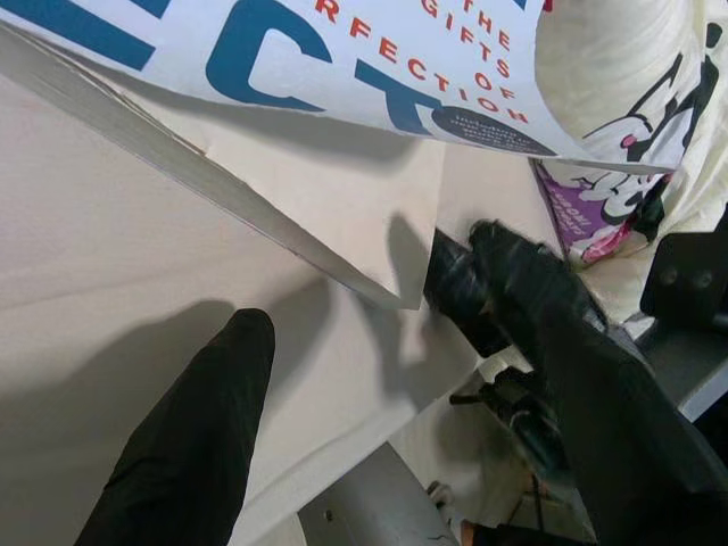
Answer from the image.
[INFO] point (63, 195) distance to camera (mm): 91
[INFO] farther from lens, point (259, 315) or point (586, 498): point (259, 315)
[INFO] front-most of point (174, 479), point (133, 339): point (174, 479)
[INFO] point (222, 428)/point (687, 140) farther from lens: point (687, 140)
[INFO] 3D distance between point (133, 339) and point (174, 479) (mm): 48
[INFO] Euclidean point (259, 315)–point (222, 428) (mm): 31
